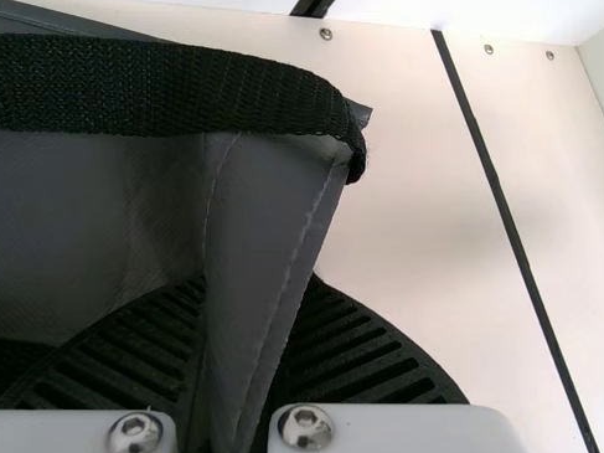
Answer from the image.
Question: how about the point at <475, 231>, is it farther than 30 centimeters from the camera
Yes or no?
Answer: yes

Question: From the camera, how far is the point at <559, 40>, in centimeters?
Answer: 70.7 centimeters

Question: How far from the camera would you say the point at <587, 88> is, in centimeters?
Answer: 71.9 centimeters

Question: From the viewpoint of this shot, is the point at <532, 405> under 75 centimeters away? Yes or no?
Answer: yes

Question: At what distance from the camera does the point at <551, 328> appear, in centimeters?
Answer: 51.4 centimeters

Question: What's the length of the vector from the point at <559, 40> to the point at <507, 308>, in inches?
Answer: 17.3 inches

